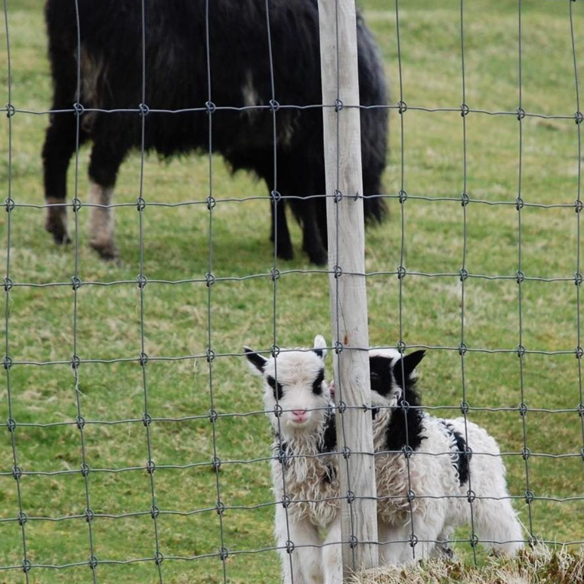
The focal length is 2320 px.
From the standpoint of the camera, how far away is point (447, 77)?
39.5 m

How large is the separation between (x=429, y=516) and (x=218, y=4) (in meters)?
9.40

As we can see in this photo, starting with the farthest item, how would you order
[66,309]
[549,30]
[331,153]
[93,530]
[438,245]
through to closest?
1. [549,30]
2. [438,245]
3. [66,309]
4. [93,530]
5. [331,153]

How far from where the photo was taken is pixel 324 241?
21.5 metres

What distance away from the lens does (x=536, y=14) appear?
4806 centimetres

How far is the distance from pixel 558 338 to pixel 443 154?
1239 cm

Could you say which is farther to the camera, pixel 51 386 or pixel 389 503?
pixel 51 386

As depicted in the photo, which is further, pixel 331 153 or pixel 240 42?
pixel 240 42

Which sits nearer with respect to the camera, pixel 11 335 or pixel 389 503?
pixel 389 503

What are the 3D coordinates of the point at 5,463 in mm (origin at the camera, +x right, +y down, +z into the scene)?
(-1629, 974, 13227)

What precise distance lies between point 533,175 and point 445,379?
12.9 meters

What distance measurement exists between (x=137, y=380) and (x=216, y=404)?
2.33 feet

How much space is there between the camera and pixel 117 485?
13.1 m

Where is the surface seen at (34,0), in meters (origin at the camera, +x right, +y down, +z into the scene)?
(-6.00, -6.79, 54.09)

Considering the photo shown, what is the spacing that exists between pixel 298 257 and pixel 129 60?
356 cm

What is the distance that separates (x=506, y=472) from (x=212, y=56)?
595 centimetres

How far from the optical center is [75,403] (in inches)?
578

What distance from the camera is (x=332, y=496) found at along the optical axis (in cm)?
959

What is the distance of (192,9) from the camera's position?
1833 cm

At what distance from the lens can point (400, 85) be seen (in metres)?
9.38

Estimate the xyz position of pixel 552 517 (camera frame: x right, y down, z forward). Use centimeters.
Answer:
(142, 123, 1264)

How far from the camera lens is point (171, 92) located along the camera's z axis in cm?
1852

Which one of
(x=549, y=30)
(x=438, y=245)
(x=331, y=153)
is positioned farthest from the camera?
(x=549, y=30)
